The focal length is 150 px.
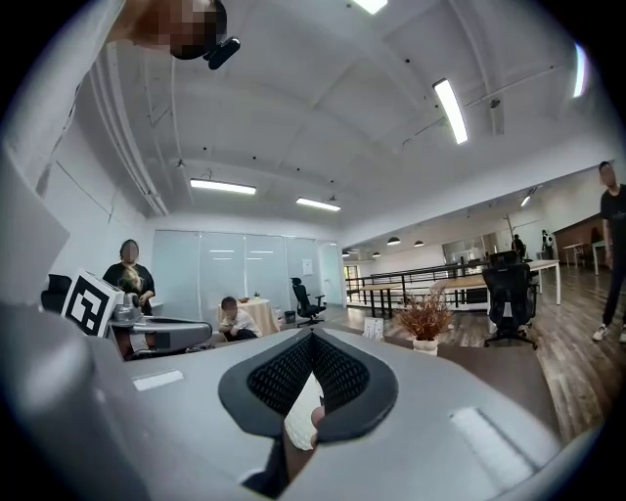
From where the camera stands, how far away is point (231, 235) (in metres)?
3.301

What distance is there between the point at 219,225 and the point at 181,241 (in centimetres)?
95.5

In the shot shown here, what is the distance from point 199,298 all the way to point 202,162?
2.830 m

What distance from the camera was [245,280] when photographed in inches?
128.54

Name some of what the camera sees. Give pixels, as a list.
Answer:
- vase [299, 417]

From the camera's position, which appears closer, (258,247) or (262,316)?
(262,316)

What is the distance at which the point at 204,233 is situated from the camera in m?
2.964

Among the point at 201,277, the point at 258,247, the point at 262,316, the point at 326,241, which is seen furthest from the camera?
the point at 326,241

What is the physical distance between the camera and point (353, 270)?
584.5 cm

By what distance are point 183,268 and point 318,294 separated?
3.528m

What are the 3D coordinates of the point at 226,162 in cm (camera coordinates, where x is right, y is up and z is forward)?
(-174.7, 182.3, 244.3)

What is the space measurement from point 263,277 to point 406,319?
3.455m

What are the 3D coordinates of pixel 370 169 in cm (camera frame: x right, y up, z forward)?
(144.5, 213.6, 333.2)

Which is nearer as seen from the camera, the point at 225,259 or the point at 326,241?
the point at 225,259

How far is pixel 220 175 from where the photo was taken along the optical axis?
9.150 ft

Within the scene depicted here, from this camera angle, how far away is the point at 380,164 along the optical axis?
313.8cm

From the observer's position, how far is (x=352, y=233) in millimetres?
4743

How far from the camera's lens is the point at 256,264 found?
3495 mm
